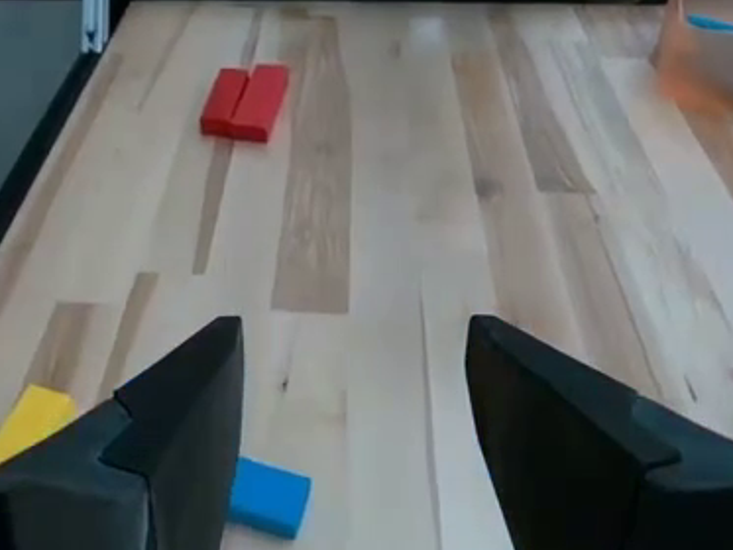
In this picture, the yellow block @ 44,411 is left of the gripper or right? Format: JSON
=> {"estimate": "left"}
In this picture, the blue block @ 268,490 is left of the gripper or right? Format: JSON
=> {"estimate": "left"}
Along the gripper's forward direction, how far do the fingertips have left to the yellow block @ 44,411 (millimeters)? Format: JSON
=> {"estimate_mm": 171}
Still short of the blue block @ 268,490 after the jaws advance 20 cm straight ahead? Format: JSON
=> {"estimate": false}
